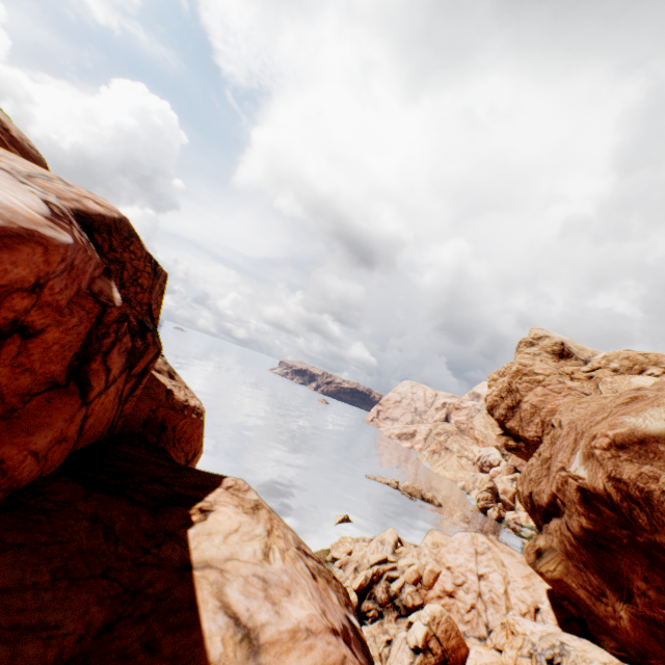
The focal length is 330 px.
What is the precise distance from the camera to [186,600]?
6.77 metres

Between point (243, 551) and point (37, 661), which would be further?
point (243, 551)

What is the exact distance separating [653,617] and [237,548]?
72.6ft

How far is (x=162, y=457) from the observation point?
14.4m

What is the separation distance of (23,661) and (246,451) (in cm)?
6323

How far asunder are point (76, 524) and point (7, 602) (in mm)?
2222

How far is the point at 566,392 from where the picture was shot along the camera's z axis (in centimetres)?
5119

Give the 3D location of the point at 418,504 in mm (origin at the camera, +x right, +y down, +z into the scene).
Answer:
(17821, 35751, 69125)

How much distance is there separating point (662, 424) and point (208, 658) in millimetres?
21135

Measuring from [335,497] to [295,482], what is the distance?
723 centimetres

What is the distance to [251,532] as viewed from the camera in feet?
30.5

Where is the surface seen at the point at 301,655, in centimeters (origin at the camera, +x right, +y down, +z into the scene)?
(-62, 653, 673)

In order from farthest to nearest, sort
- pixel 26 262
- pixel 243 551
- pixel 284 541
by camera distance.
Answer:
pixel 284 541 → pixel 243 551 → pixel 26 262

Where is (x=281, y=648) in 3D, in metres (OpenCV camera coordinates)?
(-1.03, 6.33, 6.66)

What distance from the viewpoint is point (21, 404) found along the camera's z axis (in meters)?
7.45

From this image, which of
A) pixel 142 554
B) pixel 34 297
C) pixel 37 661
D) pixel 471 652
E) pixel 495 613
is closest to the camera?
pixel 37 661

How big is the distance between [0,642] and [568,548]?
86.0 feet

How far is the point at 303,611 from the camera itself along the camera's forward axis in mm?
7559

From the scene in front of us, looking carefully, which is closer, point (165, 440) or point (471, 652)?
point (165, 440)

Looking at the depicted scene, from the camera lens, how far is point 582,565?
64.5 ft

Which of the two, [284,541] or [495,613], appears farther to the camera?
[495,613]

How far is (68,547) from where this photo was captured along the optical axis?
21.9ft

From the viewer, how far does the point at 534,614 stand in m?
24.4
